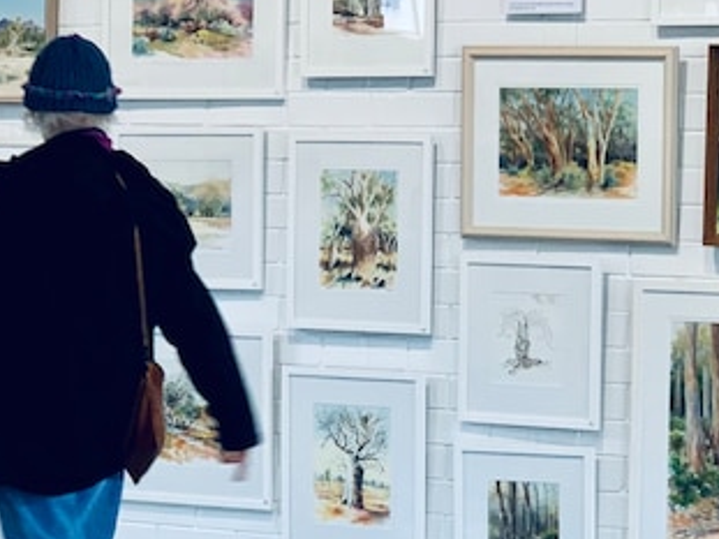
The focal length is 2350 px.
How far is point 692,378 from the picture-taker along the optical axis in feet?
19.2

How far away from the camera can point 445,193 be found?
619cm

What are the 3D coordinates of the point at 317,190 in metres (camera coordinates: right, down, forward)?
(-0.11, -0.21, 6.32)

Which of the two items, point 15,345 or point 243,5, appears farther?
point 243,5

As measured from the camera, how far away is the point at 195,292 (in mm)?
5281

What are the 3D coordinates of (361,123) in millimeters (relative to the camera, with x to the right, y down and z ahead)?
(6, -387, 6271)

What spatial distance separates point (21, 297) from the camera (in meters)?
5.17

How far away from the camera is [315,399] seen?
20.8 feet

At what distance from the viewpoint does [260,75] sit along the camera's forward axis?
21.0 ft

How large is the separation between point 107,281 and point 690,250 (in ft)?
5.09

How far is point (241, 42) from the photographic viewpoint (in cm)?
643

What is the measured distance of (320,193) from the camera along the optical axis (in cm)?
632

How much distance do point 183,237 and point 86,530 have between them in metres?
0.69

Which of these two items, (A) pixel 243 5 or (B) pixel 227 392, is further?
(A) pixel 243 5

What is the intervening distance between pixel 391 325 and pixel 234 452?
1.11 metres

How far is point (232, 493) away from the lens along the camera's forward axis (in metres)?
6.48

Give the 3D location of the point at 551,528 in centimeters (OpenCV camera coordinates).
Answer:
(49, 67, 604)

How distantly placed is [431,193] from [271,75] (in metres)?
0.57

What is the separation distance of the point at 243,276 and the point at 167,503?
685 mm

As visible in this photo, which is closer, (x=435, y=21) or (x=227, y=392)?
(x=227, y=392)

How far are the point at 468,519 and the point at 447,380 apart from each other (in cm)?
37
